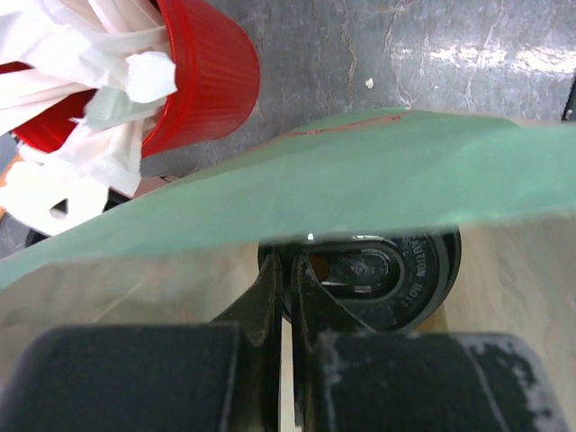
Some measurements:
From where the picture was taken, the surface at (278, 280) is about 0.114 m away.
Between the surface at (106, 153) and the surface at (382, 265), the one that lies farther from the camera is the surface at (382, 265).
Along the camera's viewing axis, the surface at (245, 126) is 0.308 m out.
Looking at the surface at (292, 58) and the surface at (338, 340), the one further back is the surface at (292, 58).
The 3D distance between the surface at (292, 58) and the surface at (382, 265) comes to 0.208 m.
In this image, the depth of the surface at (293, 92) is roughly 0.294 m.
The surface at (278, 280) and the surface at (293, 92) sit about 0.219 m from each other.
